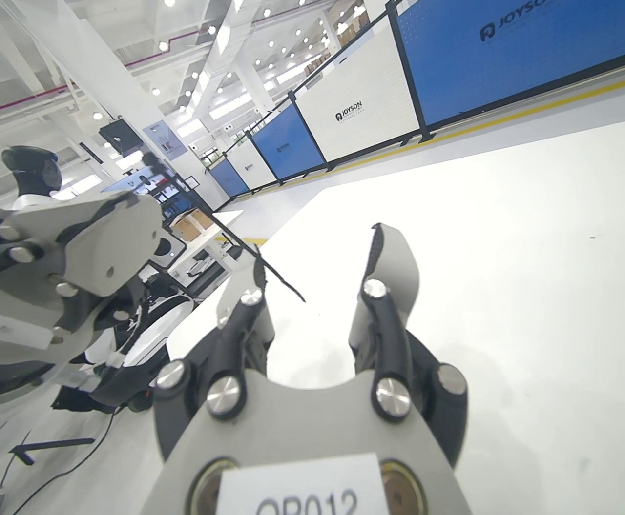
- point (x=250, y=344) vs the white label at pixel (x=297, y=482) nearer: white label at pixel (x=297, y=482)
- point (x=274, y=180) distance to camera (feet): 12.6
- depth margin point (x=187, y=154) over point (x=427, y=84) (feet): 7.3
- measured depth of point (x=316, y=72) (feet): 7.9
